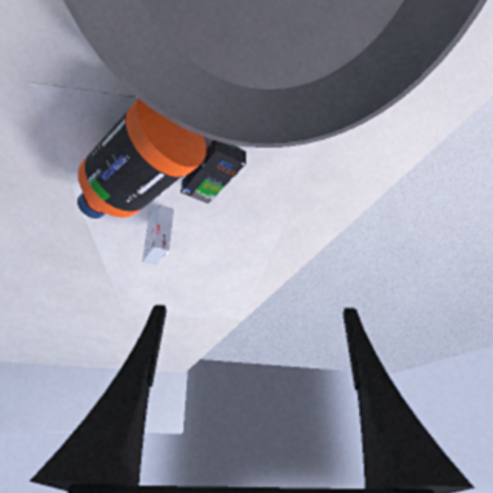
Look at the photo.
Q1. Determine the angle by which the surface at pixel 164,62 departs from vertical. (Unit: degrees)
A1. 49°

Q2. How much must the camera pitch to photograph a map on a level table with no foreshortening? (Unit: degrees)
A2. 59°

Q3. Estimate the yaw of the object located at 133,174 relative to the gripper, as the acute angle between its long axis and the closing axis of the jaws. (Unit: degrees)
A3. 43°

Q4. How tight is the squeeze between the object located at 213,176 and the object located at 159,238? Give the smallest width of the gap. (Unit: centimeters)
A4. 5.1 cm

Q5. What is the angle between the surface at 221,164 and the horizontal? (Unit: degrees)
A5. 1°

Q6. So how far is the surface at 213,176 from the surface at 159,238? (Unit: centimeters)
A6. 9.8 cm

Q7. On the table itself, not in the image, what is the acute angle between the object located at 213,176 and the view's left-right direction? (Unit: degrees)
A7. 55°

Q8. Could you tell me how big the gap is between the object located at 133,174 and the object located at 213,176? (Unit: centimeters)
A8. 1.4 cm

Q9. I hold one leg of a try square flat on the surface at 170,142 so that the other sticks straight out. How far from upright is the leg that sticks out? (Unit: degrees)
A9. 90°

